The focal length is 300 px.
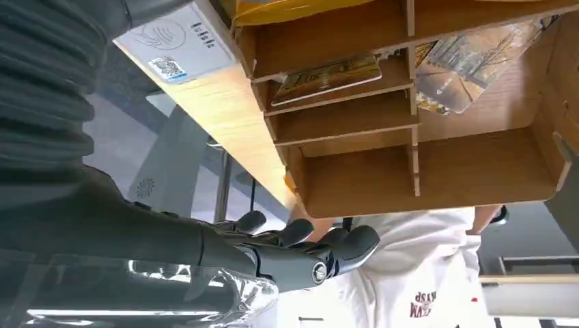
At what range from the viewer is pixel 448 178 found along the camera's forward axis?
0.240 metres

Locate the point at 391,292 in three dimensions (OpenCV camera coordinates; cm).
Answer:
(24.9, 30.9, 72.1)

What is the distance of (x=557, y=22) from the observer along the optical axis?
0.602 feet

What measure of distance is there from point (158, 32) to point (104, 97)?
5.338 feet

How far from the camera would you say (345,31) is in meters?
0.181

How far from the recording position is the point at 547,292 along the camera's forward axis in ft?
7.352

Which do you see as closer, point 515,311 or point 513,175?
point 513,175

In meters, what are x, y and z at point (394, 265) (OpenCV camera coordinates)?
(0.262, 0.248, 0.735)

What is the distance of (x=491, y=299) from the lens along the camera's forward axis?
2404mm

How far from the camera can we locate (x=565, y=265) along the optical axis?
2087 millimetres

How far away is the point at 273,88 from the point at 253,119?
159 millimetres

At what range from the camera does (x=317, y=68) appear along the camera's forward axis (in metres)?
0.180

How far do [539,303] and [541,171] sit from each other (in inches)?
112.53

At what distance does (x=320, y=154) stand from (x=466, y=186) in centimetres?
12.5

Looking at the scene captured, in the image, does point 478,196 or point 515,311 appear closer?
point 478,196

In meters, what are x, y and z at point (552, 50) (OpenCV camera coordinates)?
(0.175, -0.077, 0.195)

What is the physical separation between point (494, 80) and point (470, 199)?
9.0 cm

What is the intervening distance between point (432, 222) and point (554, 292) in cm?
237.3

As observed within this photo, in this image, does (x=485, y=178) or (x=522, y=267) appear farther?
(x=522, y=267)

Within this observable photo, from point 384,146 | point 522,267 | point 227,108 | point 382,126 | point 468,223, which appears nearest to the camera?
point 382,126

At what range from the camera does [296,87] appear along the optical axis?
15.7 cm

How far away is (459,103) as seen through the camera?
228 millimetres

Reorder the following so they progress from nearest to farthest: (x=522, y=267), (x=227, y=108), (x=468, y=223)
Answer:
1. (x=227, y=108)
2. (x=468, y=223)
3. (x=522, y=267)
